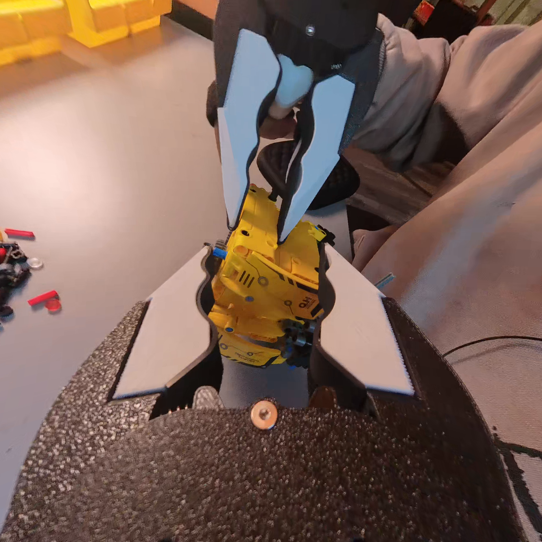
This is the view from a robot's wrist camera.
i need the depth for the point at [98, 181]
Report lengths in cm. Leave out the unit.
23.1

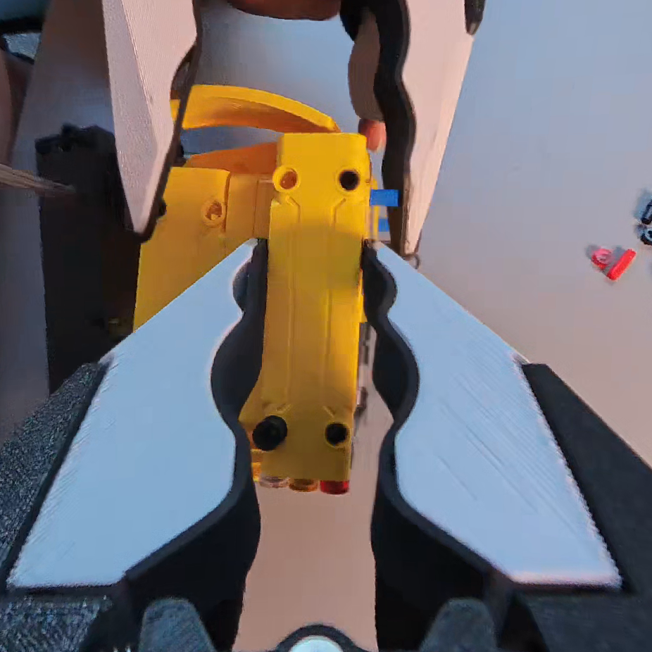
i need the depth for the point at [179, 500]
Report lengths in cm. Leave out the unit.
7.2

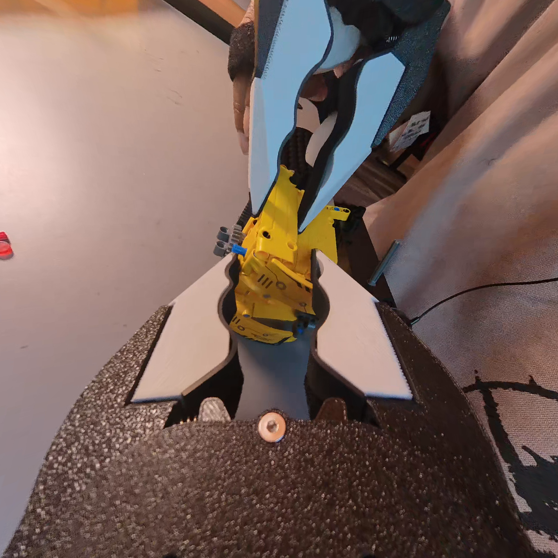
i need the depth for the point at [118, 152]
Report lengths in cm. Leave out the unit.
21.7

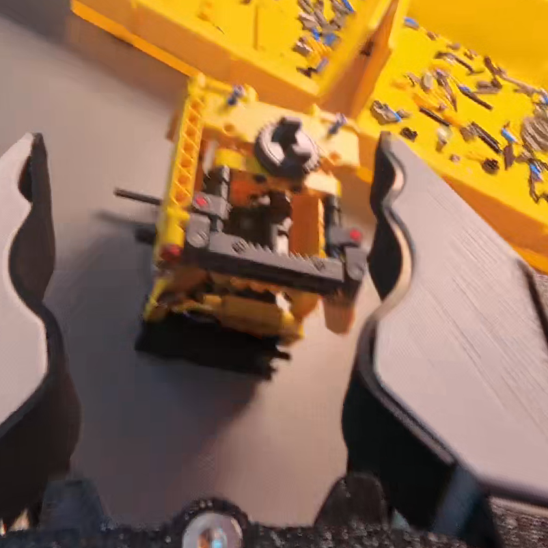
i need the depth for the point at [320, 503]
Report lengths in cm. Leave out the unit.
26.8

